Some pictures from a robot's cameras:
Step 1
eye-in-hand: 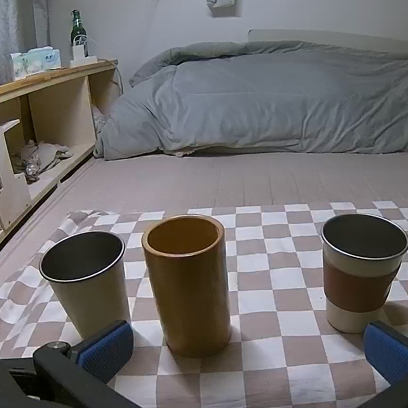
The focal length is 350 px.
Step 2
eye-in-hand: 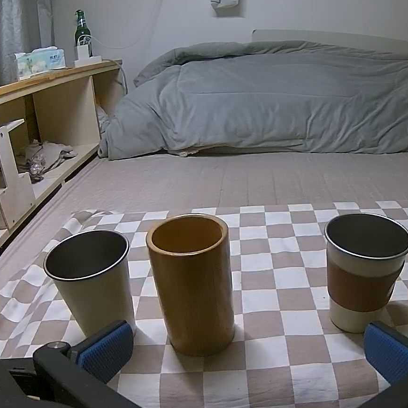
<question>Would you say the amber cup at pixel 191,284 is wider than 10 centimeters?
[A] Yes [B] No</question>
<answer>B</answer>
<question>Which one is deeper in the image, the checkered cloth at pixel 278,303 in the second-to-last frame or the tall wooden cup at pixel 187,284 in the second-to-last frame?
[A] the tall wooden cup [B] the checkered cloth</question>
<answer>B</answer>
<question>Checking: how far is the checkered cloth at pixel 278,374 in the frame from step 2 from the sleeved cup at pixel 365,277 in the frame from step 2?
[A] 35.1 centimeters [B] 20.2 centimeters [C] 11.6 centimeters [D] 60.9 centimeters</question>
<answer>C</answer>
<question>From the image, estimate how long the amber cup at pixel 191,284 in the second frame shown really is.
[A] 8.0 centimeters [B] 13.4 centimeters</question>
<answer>B</answer>
